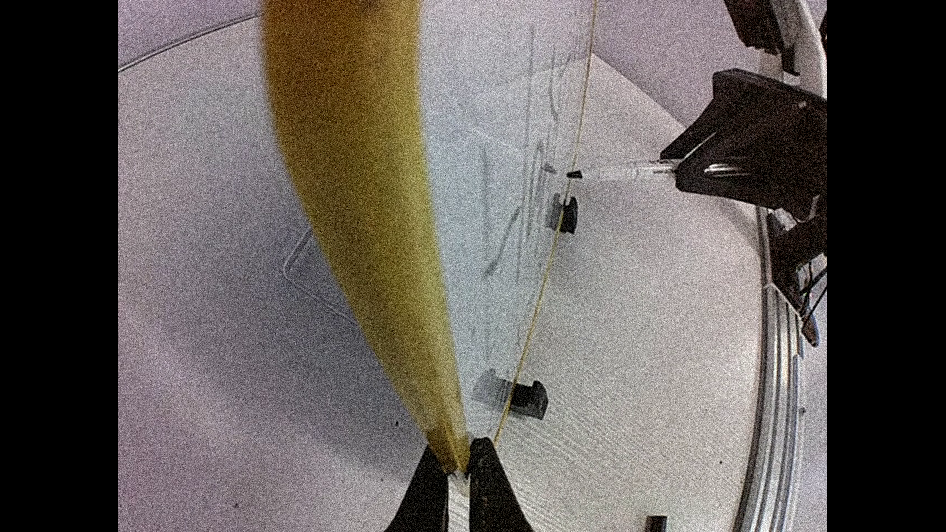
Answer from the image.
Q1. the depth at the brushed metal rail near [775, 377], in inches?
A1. 12.3

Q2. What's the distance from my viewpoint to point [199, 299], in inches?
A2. 7.1

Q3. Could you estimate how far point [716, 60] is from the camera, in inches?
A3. 19.6

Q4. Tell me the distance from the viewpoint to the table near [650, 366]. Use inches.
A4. 10.6

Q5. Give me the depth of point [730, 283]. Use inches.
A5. 14.8

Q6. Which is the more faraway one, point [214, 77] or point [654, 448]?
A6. point [214, 77]

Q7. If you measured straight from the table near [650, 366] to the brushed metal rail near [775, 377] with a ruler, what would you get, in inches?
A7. 8.5

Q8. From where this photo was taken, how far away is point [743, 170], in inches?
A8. 6.6

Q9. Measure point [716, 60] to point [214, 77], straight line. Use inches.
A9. 29.1

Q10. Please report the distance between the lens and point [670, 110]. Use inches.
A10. 23.8

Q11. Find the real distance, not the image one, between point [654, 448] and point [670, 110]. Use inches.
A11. 24.3

